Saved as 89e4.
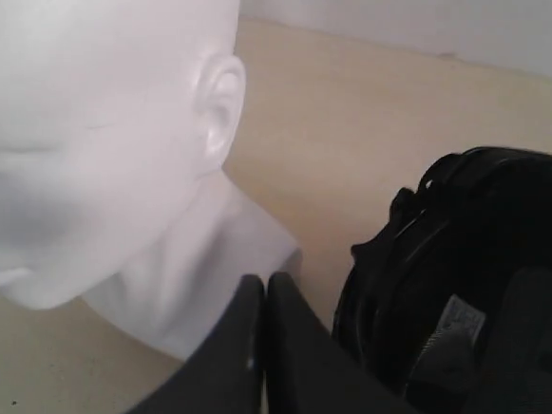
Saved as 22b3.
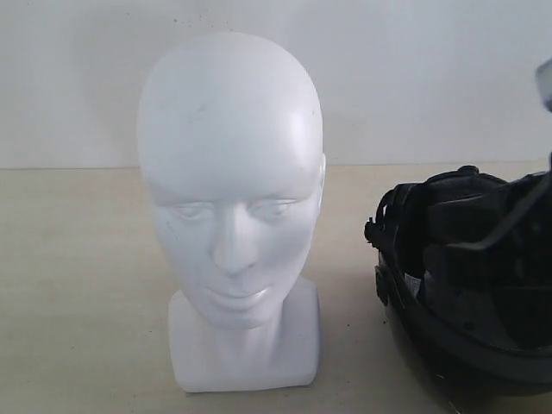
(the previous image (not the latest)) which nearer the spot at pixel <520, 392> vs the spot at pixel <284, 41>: the spot at pixel <520, 392>
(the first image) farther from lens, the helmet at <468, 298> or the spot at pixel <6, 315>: the spot at pixel <6, 315>
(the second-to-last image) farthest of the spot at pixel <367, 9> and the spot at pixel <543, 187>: the spot at pixel <367, 9>
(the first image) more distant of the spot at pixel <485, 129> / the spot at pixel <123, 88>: the spot at pixel <485, 129>
